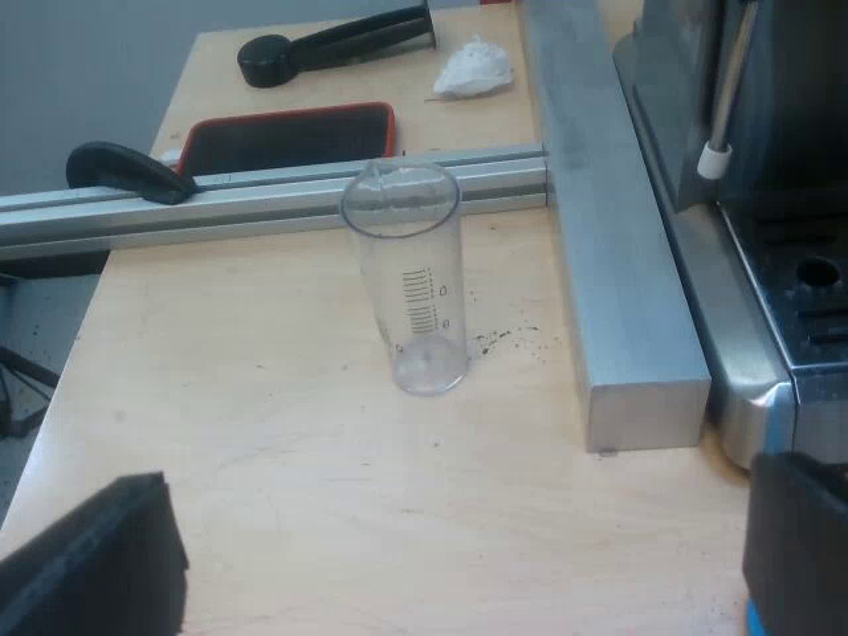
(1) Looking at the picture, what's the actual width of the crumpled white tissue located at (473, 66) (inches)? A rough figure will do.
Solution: 2 inches
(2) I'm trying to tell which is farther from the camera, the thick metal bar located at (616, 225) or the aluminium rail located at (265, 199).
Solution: The aluminium rail
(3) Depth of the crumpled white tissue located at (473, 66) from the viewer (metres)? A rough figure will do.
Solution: 0.58 metres
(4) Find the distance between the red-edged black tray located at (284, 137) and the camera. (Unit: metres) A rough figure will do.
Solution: 0.55 metres
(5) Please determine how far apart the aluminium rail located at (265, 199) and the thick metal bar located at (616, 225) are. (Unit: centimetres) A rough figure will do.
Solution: 21 centimetres
